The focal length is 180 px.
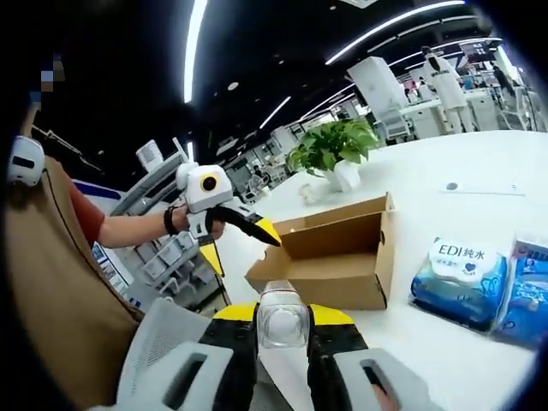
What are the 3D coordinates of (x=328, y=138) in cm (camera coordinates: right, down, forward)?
(17.0, -31.5, 62.3)

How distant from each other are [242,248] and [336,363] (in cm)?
83.0

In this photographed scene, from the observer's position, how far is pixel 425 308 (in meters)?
0.179

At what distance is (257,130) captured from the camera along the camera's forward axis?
524.5 cm

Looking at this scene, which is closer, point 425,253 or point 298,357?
point 298,357

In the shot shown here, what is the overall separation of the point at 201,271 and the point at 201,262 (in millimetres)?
175

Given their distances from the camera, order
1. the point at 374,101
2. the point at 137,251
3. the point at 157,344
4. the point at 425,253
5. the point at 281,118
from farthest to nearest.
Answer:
the point at 281,118 → the point at 374,101 → the point at 137,251 → the point at 425,253 → the point at 157,344

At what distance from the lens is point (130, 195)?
168.0 centimetres

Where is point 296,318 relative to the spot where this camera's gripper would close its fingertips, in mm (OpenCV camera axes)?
(-5, -6, -44)

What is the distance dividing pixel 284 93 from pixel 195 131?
2.521 m

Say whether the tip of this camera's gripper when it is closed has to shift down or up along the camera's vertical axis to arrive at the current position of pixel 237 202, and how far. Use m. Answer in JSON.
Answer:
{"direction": "up", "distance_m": 0.086}

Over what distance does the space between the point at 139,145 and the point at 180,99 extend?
1.148 m

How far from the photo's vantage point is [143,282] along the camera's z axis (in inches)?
63.24

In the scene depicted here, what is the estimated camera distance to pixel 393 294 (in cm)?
24.1

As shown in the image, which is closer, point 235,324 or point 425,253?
point 235,324

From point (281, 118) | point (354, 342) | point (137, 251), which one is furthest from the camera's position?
point (281, 118)

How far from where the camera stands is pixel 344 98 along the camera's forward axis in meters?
4.616

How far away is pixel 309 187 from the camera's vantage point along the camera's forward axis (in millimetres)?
831

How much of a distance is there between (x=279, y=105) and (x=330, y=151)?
4.944 metres

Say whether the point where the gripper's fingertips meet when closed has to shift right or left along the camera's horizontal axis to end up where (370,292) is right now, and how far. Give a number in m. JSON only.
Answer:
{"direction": "right", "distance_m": 0.110}

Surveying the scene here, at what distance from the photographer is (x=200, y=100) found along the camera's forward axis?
2.477m

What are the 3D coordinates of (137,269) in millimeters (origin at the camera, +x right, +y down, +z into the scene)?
(-1846, 609, 1679)

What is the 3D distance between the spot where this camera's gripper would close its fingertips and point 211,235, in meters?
0.157

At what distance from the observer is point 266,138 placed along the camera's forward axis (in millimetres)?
5400

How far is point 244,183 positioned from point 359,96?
4.718m

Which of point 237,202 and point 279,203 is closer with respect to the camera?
point 237,202

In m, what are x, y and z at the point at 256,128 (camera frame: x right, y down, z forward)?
(-0.858, -2.925, 5.167)
